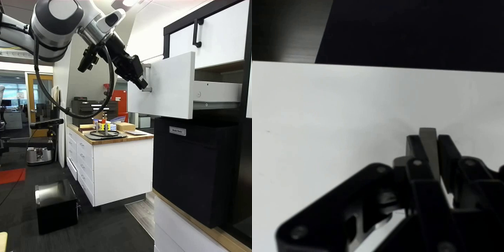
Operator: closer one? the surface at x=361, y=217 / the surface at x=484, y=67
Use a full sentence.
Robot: When the surface at x=361, y=217 and the surface at x=484, y=67 are compared by distance to the camera, the closer is the surface at x=361, y=217.
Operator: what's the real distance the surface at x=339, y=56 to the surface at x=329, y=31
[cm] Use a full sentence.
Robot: The surface at x=339, y=56 and the surface at x=329, y=31 sit about 6.2 cm from each other.
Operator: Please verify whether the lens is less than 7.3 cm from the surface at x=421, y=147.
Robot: no
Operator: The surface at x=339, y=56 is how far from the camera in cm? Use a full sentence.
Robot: The camera's distance to the surface at x=339, y=56 comes out to 40.0 cm.
